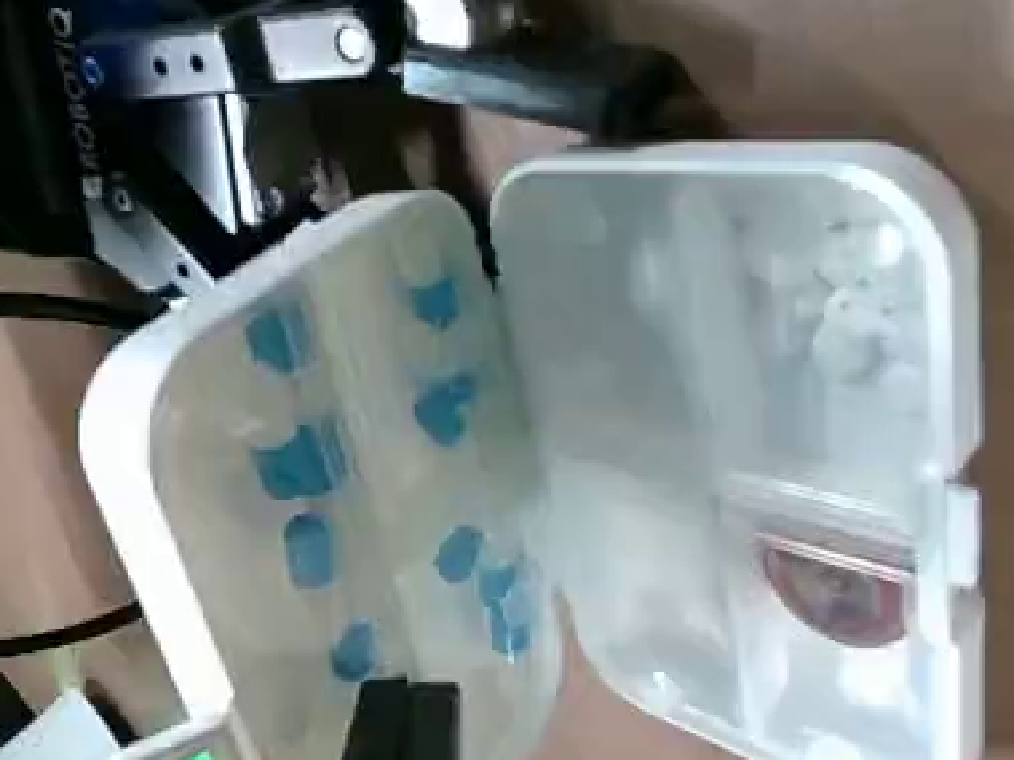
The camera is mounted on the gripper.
Tell me how wide the white medicine box at <699, 429> is. [inches] No need to be exact. Digits only. 5
What's the distance from my viewpoint to the white medicine box at <699, 429>? [inches] No need to be exact. Digits only. 7
